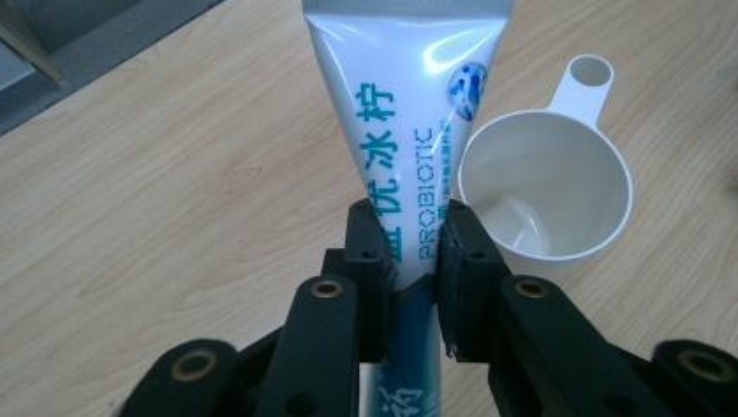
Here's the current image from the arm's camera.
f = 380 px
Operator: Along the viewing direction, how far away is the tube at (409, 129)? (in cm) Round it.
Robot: approx. 8 cm
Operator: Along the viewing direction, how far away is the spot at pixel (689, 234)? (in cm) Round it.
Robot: approx. 25 cm
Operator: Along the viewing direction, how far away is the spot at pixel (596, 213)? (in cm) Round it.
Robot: approx. 19 cm
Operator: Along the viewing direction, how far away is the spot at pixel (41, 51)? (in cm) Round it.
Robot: approx. 119 cm
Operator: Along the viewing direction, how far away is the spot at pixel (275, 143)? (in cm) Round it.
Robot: approx. 31 cm
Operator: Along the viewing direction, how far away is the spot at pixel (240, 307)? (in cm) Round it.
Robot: approx. 26 cm
